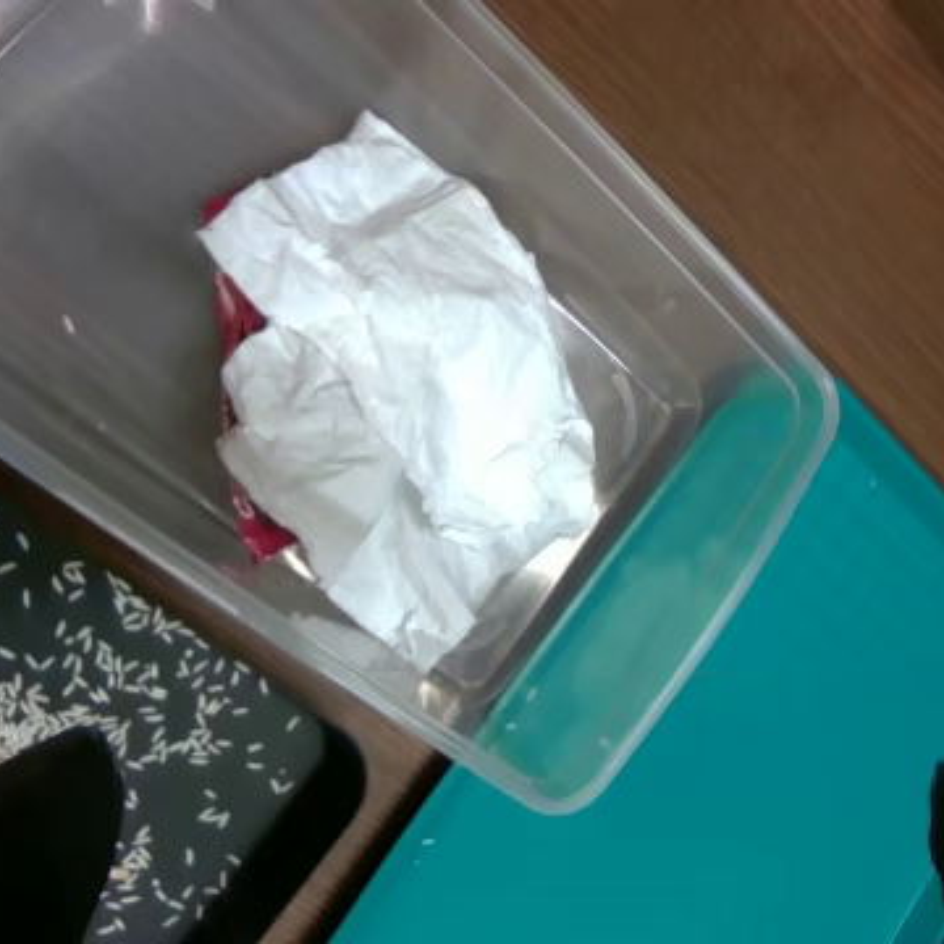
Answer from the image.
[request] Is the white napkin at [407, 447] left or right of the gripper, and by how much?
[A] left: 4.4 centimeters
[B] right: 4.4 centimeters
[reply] A
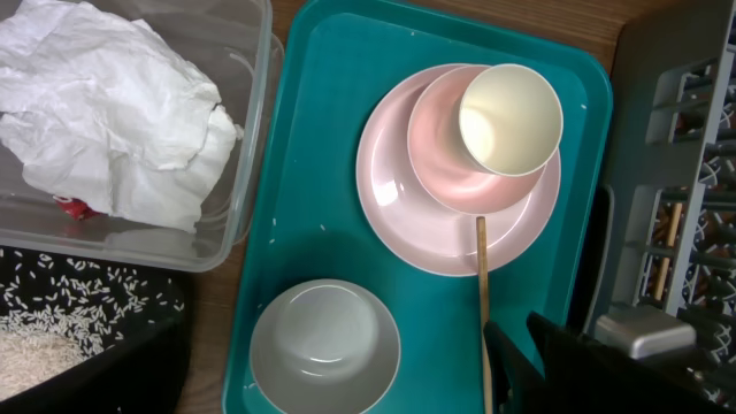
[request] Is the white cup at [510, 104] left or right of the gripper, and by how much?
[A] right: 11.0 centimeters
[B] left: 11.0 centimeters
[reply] A
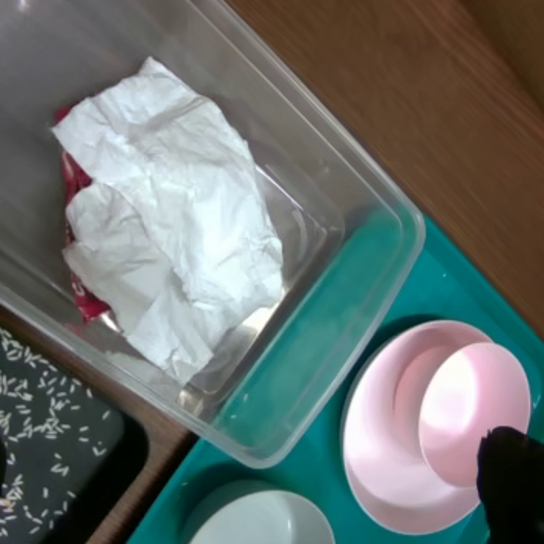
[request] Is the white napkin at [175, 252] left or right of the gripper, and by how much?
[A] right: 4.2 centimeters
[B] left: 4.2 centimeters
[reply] B
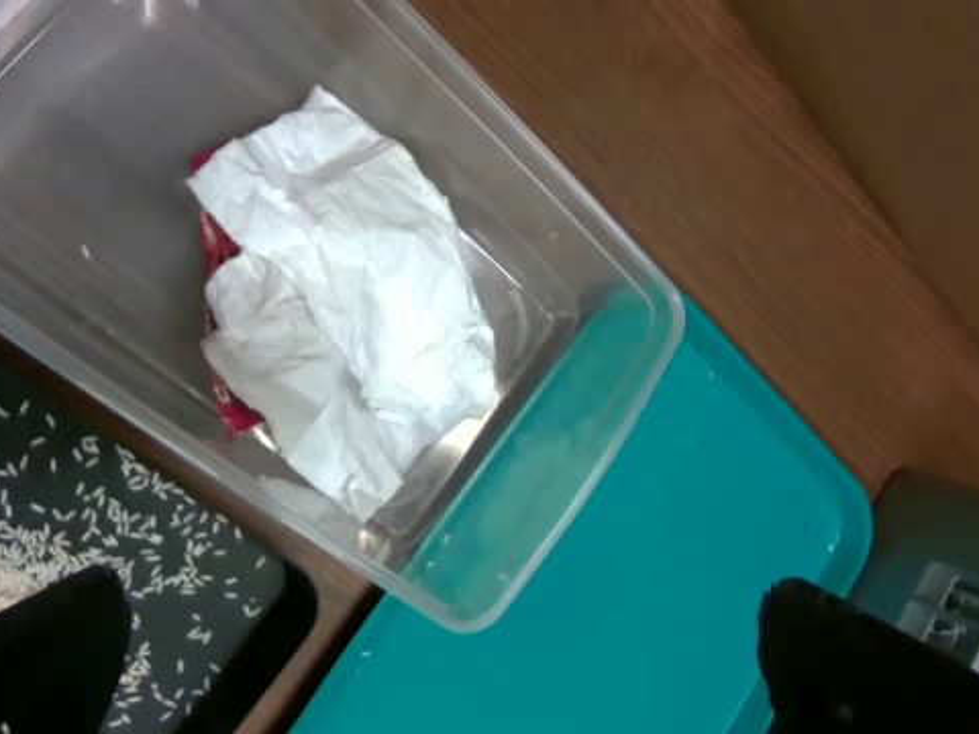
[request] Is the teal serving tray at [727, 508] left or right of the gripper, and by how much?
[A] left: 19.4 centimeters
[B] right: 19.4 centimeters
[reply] B
